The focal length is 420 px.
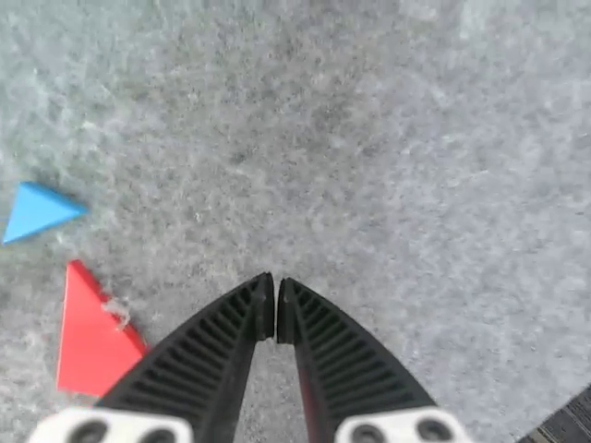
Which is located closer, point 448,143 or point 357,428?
point 357,428

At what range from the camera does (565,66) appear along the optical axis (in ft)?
0.654

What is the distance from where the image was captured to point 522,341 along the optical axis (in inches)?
8.49

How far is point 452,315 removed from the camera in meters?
0.215

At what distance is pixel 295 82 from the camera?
202mm

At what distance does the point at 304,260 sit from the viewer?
8.37 inches

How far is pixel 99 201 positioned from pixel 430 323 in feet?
0.591

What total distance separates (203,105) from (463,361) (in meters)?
0.185

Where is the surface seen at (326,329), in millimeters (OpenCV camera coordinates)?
(6, 28, 110)

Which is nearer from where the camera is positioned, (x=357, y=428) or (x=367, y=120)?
(x=357, y=428)

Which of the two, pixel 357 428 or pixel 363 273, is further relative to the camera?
pixel 363 273

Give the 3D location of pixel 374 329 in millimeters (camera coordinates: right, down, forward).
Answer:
(37, 56, 217)

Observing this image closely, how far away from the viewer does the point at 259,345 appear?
8.50 inches

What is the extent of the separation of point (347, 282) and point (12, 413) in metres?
0.197

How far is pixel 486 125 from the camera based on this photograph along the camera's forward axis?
203mm

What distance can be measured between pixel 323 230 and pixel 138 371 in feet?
0.442

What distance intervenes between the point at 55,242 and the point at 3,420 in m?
0.107

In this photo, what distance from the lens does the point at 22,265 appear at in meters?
0.216

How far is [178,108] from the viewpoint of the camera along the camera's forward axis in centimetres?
20.5

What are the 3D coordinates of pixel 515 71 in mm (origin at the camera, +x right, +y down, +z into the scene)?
(101, -72, 200)

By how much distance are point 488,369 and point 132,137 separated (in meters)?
0.217
